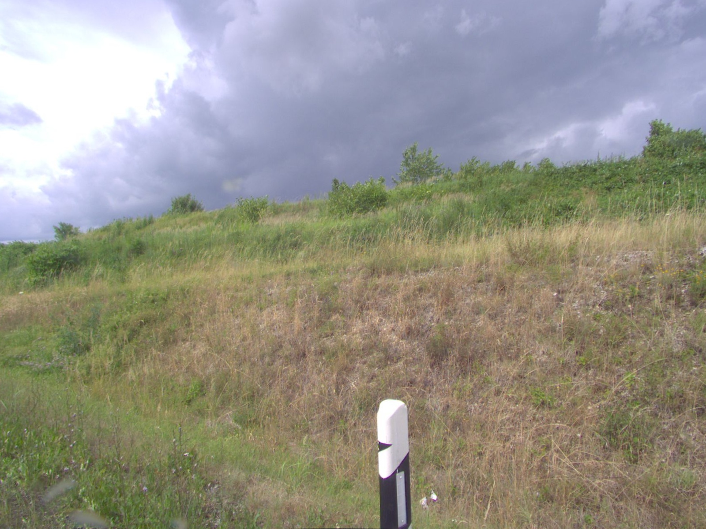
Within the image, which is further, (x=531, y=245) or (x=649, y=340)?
(x=531, y=245)

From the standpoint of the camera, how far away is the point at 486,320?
19.5 ft

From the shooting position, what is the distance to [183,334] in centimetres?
839

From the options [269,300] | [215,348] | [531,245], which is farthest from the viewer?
[269,300]

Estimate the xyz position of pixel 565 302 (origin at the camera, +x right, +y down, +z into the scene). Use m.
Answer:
(2.80, 0.49, 5.85)

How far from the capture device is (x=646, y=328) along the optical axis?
502 centimetres

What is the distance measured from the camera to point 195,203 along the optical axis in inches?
2177

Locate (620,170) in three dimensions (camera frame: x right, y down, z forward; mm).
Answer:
(11477, -3879, 19183)

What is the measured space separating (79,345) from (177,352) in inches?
88.7

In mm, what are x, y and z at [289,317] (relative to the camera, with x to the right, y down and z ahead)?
(-1129, 899, 7622)

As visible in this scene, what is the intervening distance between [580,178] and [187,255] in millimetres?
17664

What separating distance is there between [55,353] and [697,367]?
34.2ft

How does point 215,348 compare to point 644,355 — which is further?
point 215,348

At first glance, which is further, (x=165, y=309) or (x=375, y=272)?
(x=165, y=309)

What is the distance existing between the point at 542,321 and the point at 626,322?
885 millimetres

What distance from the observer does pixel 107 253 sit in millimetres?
22557

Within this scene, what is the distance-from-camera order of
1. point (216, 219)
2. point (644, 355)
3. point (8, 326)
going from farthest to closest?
point (216, 219), point (8, 326), point (644, 355)

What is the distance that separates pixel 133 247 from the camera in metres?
21.8

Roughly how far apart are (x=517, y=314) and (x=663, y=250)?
214 cm

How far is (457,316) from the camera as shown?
6266 mm

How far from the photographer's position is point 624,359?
475 centimetres

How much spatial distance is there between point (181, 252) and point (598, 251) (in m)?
17.3

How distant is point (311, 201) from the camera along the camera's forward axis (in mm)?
28421
